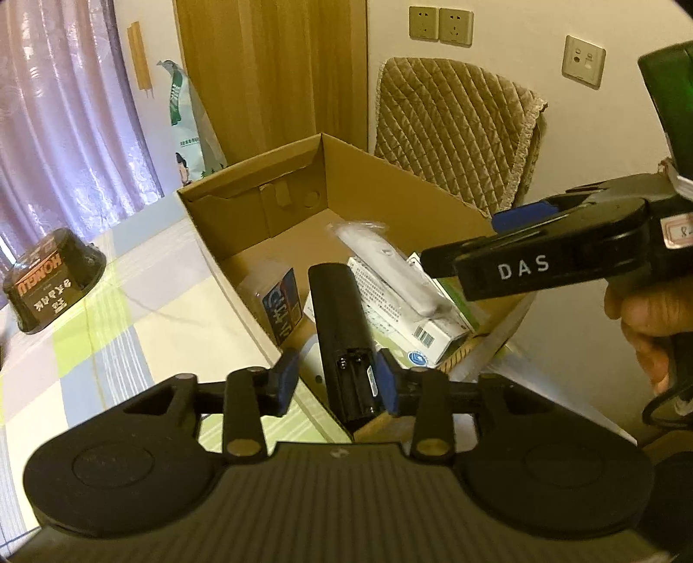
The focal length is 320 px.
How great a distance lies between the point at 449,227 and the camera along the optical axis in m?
0.312

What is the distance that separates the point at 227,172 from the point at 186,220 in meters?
0.207

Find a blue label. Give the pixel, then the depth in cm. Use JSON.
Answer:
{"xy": [277, 303], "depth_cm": 29.7}

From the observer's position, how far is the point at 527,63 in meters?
0.467

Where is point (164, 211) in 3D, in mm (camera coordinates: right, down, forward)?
(-333, -125, 544)

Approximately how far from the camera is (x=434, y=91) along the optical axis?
62.3cm

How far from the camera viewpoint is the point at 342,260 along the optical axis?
0.426m

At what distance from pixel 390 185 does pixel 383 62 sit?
0.542 metres

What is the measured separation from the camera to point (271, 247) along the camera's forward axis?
449 mm

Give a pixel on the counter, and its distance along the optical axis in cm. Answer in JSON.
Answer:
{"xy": [108, 303], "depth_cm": 38.8}

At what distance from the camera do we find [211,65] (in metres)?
0.500

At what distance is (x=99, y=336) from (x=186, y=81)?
35.9 cm

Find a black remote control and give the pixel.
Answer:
(340, 328)

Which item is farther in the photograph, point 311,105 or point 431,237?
point 311,105

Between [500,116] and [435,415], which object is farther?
[500,116]

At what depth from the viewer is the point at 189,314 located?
0.374 m

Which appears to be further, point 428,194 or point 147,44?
point 147,44

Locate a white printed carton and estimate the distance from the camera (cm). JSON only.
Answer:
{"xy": [407, 303], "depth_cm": 26.1}

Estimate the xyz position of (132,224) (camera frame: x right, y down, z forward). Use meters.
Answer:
(-0.396, -0.099, 0.522)

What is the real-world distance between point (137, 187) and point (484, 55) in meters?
1.410

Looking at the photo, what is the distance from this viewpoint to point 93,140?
0.953 m
